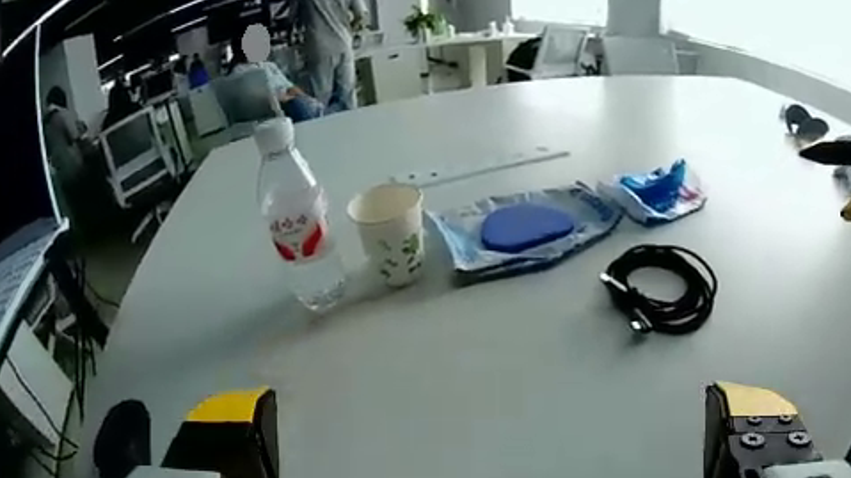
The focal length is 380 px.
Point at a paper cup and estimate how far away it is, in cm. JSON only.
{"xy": [391, 233], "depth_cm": 31.2}
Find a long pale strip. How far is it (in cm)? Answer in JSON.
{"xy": [469, 167], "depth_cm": 58.0}
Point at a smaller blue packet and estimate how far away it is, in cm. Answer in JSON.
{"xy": [654, 192], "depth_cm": 45.1}
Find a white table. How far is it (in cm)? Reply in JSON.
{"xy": [461, 420], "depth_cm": 23.4}
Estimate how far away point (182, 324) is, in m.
0.31
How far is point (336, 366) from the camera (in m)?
0.27
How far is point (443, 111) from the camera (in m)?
0.89
